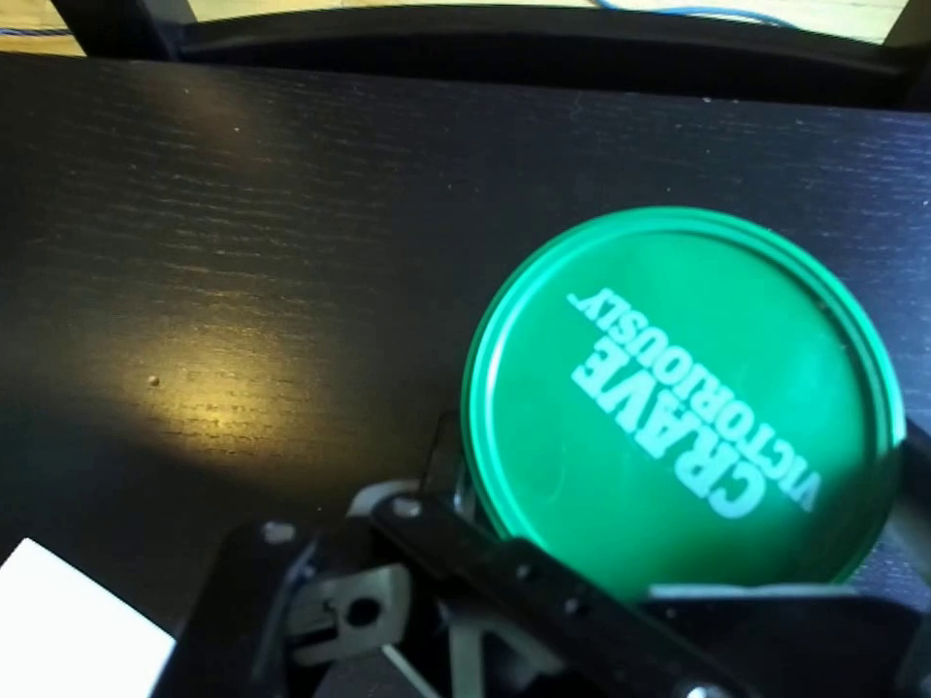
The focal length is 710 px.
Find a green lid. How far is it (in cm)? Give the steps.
Position in the image: (684, 428)
Edges: (464, 418), (895, 381)
Span in the image = sqrt((895 - 464)**2 + (418 - 381)**2) = 433 px
Physical span ~ 8.7 cm
Distance = focal length * physical span / span in the image = 710 * 8.7 / 433 = 14.3 cm
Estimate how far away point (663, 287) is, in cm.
15.0
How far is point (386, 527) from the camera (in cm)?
11.1
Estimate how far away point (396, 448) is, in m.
0.27
